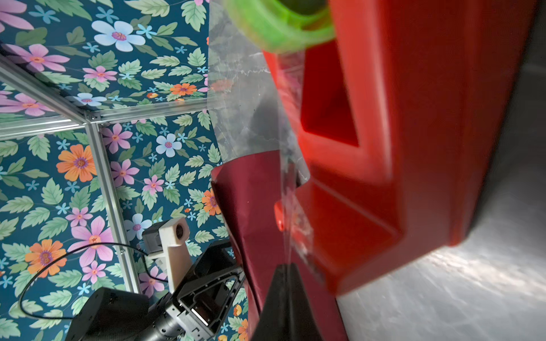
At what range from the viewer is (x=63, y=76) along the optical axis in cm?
46.3

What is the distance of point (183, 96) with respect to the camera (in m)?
0.719

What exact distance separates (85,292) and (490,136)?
3.221 ft

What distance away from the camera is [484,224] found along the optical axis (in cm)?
7.5

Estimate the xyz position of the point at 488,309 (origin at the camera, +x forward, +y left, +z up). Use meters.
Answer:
(0.081, -0.087, -0.058)

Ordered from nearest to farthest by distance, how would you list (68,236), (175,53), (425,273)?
1. (425,273)
2. (175,53)
3. (68,236)

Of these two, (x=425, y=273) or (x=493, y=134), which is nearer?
(x=493, y=134)

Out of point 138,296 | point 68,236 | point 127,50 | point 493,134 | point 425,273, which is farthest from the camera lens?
point 68,236

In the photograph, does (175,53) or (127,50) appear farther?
(175,53)

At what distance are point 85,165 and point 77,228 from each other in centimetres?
19.6

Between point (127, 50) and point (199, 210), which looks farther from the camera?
point (199, 210)

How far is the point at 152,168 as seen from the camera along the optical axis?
72.2 cm

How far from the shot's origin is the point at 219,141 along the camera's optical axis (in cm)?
69.5

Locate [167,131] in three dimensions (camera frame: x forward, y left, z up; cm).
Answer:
(75.5, 47.0, 12.7)

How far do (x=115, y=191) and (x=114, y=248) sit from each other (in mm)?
184

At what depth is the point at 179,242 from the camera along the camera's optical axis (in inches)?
10.28

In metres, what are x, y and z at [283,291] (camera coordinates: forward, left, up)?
(0.075, 0.001, -0.047)

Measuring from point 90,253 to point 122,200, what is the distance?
176 millimetres

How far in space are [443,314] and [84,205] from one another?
92.5 cm

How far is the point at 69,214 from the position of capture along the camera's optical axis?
61.8cm

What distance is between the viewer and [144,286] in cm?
67.5

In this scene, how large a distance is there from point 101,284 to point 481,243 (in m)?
0.947

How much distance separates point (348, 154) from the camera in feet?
0.203
